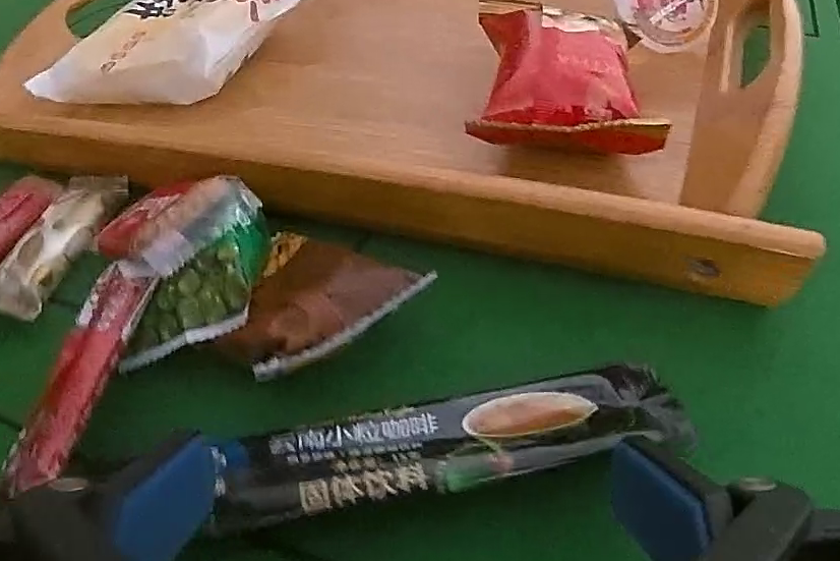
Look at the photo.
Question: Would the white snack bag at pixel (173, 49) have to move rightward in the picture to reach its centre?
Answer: Yes.

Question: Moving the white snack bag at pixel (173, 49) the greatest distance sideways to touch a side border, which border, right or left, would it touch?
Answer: Right.

